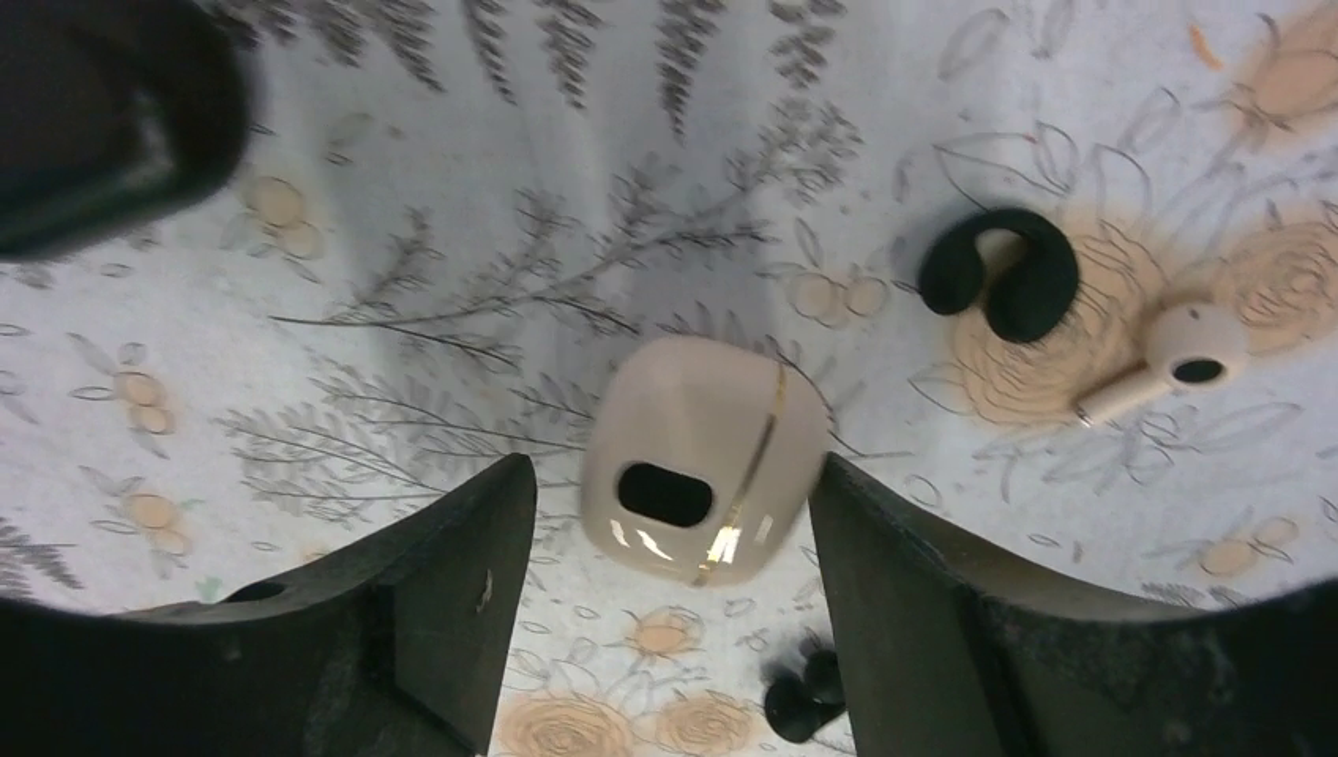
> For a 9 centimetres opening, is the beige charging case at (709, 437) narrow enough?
Yes.
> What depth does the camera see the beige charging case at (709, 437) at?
13.1 centimetres.
